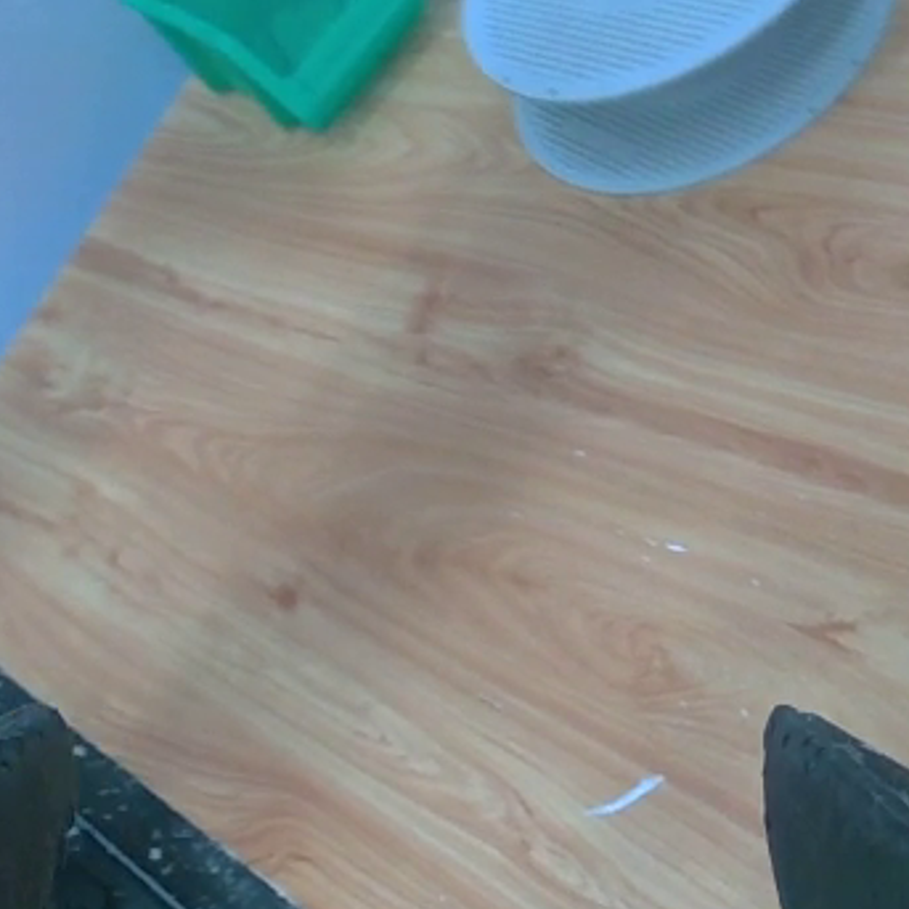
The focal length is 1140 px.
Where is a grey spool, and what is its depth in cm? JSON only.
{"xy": [669, 67], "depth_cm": 49.0}
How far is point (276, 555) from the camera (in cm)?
57.8
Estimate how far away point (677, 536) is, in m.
0.474
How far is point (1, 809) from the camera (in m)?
0.123
